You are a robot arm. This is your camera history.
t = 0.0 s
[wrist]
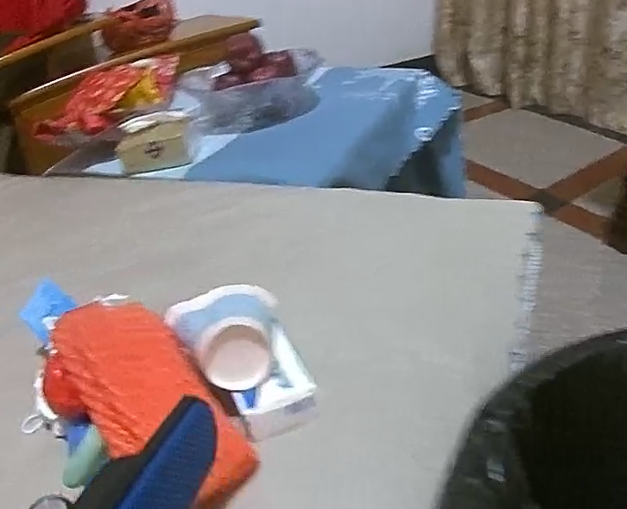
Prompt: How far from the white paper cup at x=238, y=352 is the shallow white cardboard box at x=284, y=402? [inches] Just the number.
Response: 2

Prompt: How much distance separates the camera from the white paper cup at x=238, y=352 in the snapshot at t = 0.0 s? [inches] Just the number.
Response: 14

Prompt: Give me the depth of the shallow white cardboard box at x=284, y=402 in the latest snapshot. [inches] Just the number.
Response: 14

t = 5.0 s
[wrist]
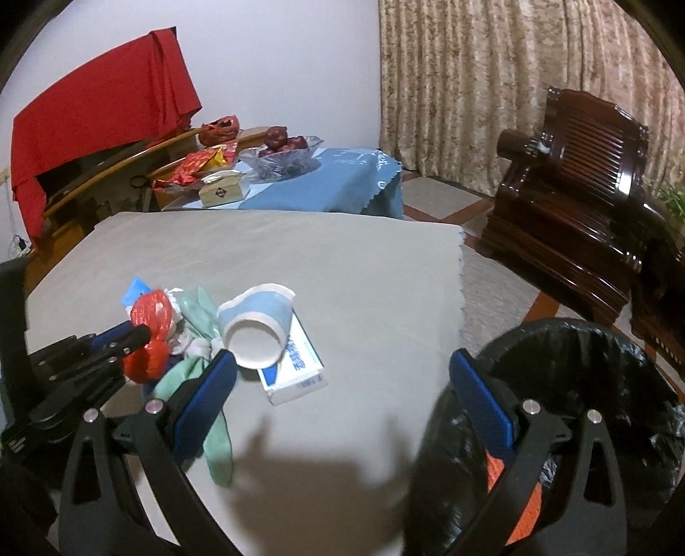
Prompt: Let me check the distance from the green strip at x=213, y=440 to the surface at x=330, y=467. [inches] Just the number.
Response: 4

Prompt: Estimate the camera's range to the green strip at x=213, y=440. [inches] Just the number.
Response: 7

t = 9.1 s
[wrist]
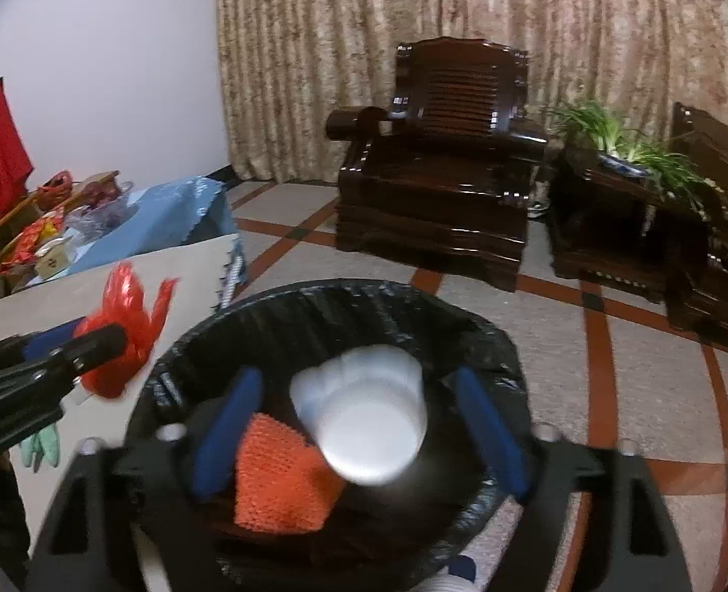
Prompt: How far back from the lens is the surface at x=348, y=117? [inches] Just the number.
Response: 42

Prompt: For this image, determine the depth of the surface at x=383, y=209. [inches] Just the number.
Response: 47

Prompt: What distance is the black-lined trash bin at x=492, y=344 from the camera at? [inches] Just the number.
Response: 10

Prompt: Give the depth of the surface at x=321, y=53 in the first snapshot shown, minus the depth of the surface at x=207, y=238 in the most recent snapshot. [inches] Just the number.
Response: 49

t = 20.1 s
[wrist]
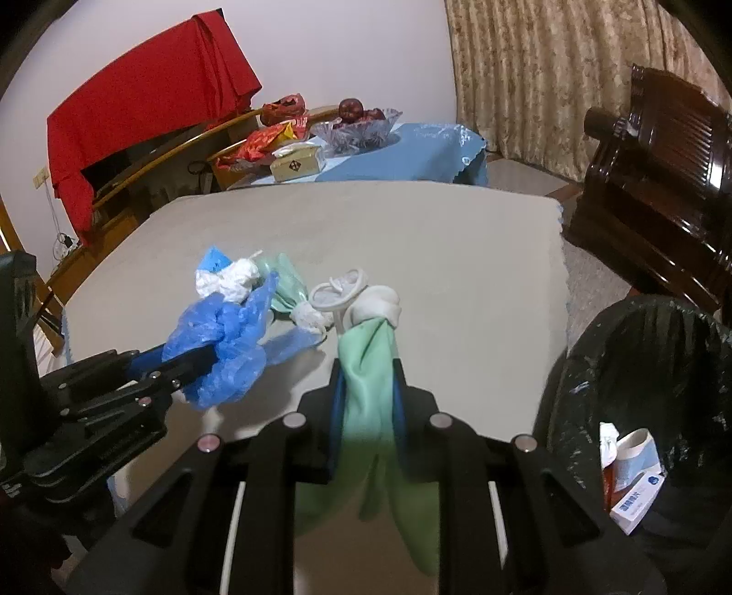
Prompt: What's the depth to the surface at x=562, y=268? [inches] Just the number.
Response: 11

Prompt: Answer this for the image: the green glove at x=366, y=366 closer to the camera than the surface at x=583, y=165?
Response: Yes.

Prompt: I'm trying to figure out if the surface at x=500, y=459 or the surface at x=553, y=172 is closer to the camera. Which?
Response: surface at x=500, y=459

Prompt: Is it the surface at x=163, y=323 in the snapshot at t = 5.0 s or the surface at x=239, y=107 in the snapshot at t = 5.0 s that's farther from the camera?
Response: surface at x=239, y=107 in the snapshot at t = 5.0 s

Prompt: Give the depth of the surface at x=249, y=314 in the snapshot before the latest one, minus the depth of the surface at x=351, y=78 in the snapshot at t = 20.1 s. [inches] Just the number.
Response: -44

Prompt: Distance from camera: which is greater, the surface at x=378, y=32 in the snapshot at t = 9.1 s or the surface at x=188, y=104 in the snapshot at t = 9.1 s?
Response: surface at x=188, y=104 in the snapshot at t = 9.1 s

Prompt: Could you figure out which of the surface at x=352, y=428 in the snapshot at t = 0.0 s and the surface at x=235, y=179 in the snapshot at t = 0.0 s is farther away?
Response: surface at x=235, y=179 in the snapshot at t = 0.0 s

